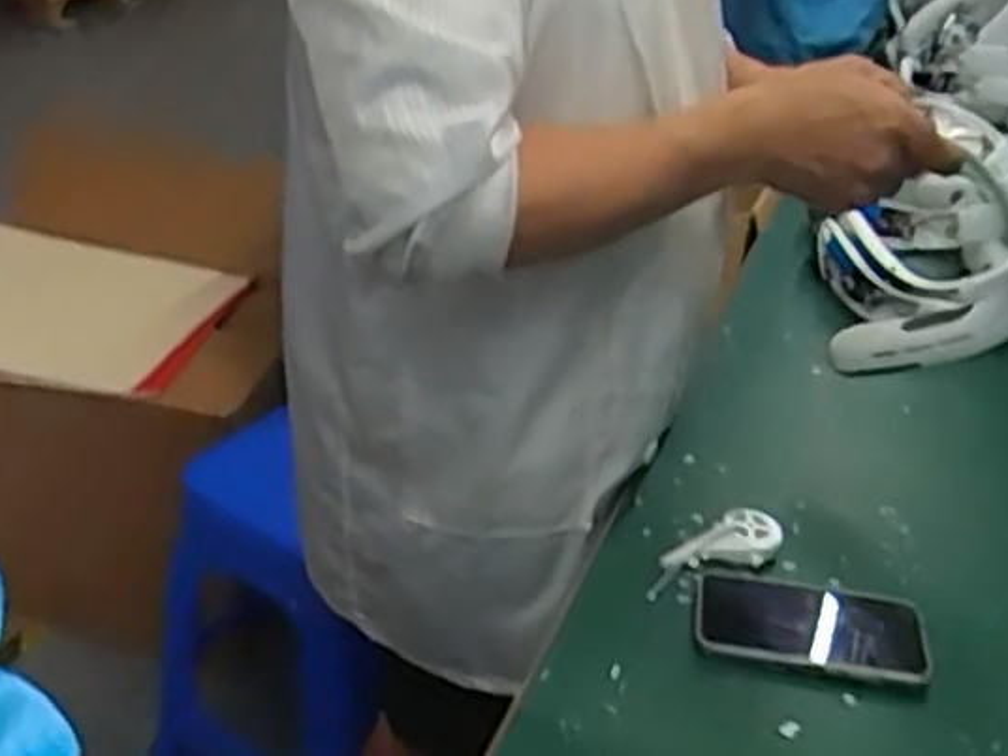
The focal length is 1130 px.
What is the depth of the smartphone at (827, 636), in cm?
76.3
